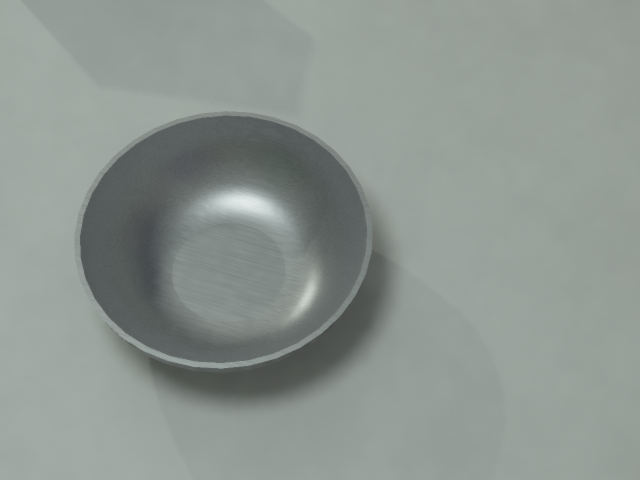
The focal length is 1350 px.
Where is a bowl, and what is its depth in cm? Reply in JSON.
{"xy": [223, 241], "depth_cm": 77.3}
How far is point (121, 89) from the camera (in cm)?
83.3
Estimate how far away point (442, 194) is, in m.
0.79
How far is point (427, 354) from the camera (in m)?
0.74
